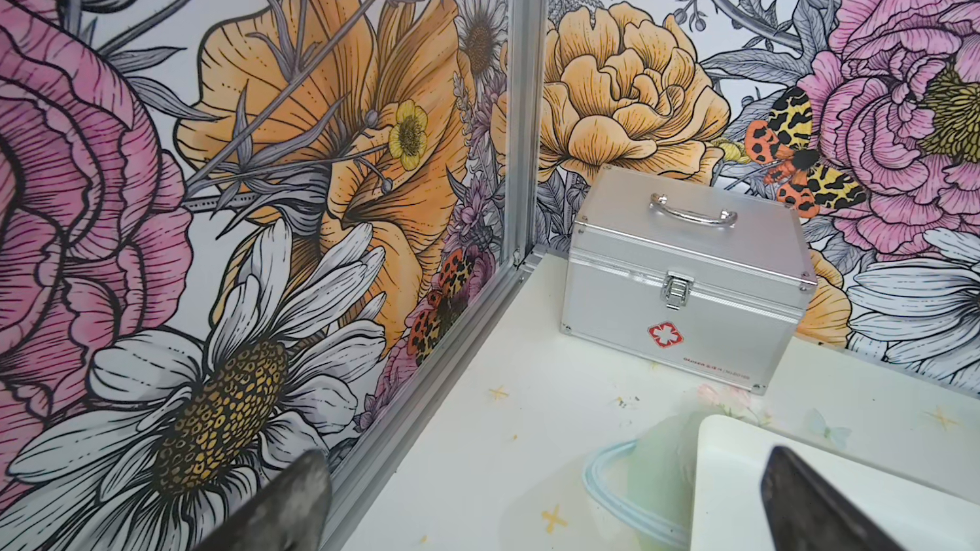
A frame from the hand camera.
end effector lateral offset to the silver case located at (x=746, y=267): Right: 0.197 metres
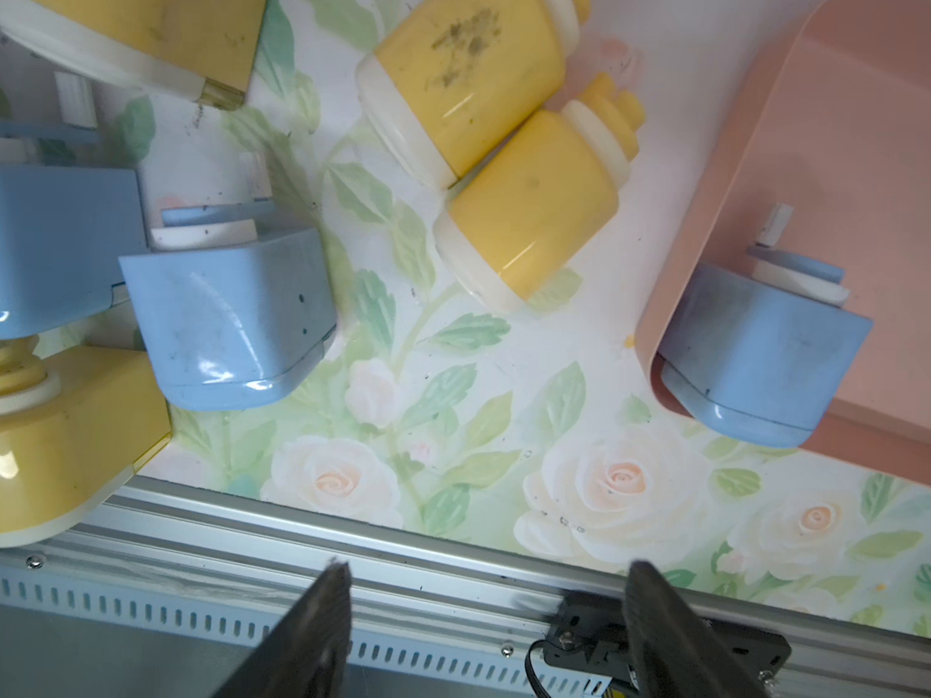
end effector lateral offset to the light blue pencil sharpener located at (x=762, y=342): Right: 0.109 metres
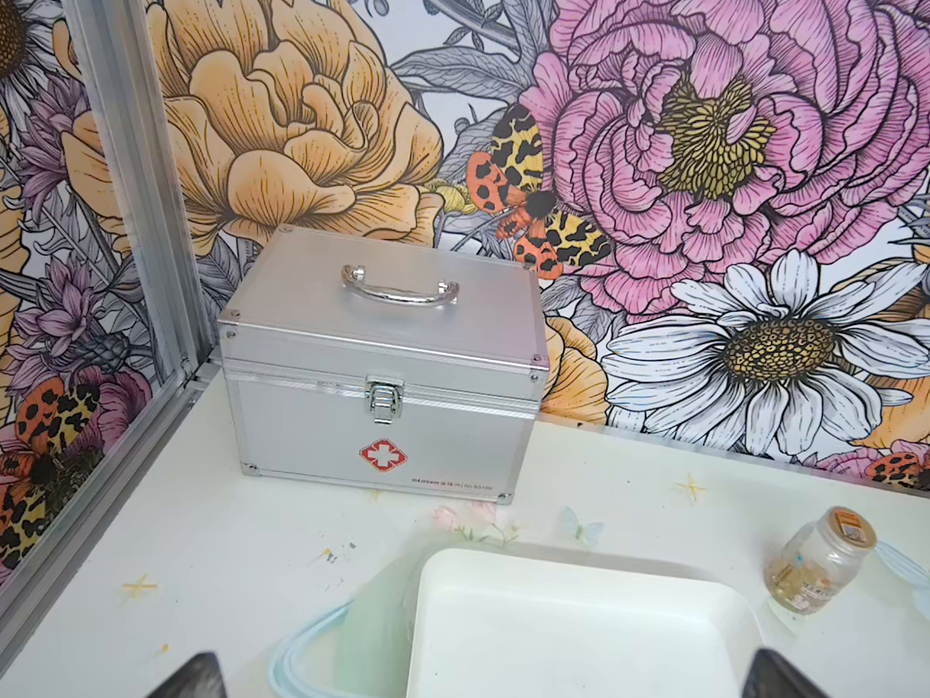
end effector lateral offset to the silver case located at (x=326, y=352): Left: 0.126 metres
